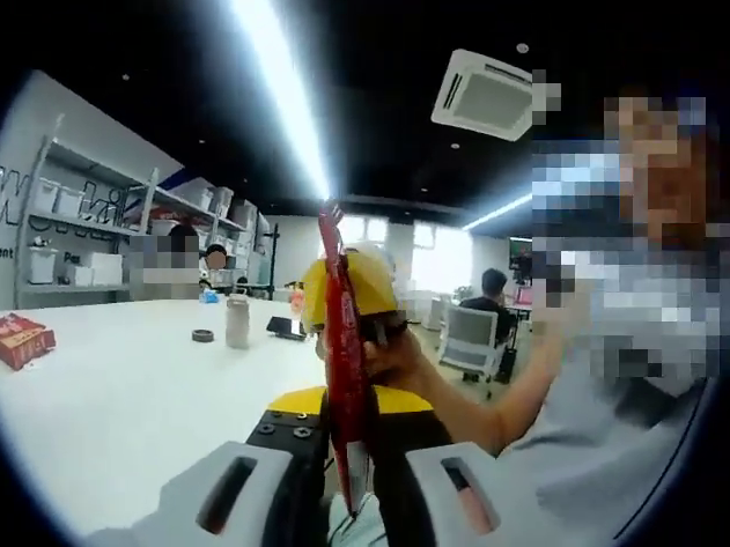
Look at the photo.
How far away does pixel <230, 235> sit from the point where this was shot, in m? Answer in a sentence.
Pixel <230, 235> is at a depth of 4.25 metres.

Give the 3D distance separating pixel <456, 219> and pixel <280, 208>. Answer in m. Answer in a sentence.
Between pixel <456, 219> and pixel <280, 208>, the distance is 4.11 metres.

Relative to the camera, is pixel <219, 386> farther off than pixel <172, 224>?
No.

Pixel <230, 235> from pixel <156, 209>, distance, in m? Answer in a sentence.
The real-world distance between pixel <230, 235> and pixel <156, 209> is approximately 1.86 metres.

